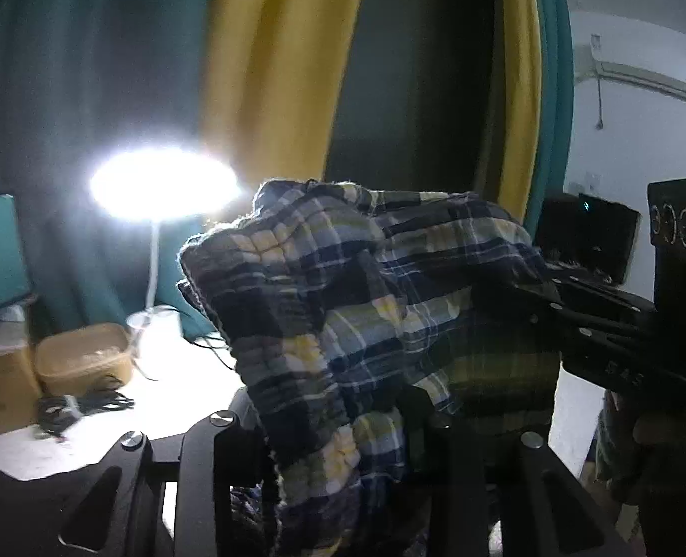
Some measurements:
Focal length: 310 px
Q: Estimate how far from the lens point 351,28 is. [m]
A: Around 0.414 m.
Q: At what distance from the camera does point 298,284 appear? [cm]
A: It's roughly 8.3 cm from the lens.
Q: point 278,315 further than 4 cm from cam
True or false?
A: true
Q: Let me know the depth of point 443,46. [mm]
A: The depth is 729 mm.
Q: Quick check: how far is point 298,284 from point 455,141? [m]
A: Looks like 0.978 m.
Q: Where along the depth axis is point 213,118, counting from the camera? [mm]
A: Approximately 342 mm.
